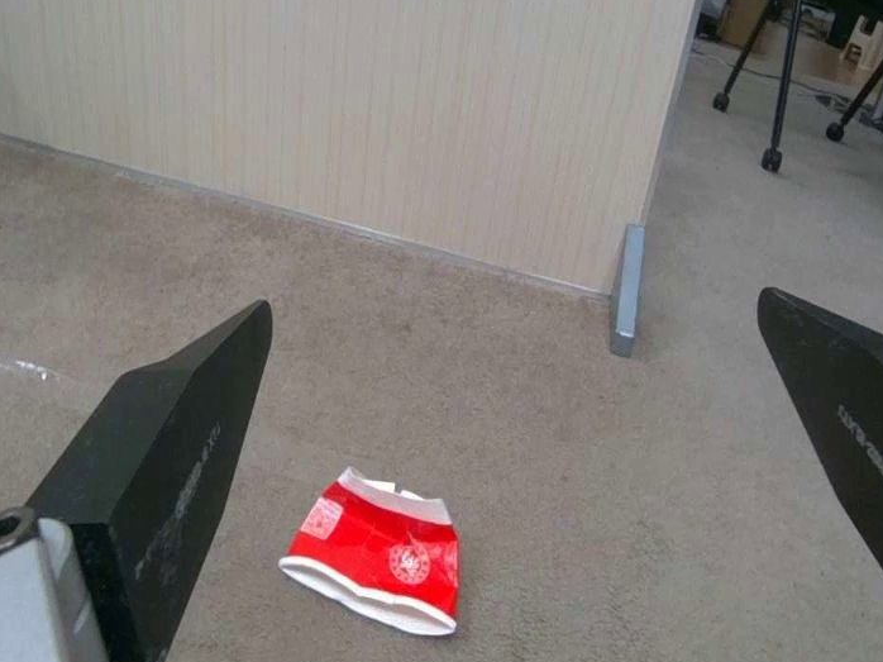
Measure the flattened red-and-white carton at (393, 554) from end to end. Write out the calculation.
Real size: about 15.6 cm
Edges: (304, 520), (460, 581)
Apparent size = sqrt((460 - 304)^2 + (581 - 520)^2) = 168 px
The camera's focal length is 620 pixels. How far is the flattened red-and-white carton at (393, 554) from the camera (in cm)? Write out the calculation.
Depth = focal length * real size / apparent size = 620 * 15.6 / 168 = 57.6 cm
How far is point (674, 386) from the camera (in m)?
0.91
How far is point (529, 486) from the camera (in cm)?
70.6
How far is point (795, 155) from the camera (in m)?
1.97
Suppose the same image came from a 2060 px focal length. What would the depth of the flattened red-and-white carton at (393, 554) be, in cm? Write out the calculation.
Depth = focal length * real size / apparent size = 2060 * 15.6 / 168 = 191.3 cm
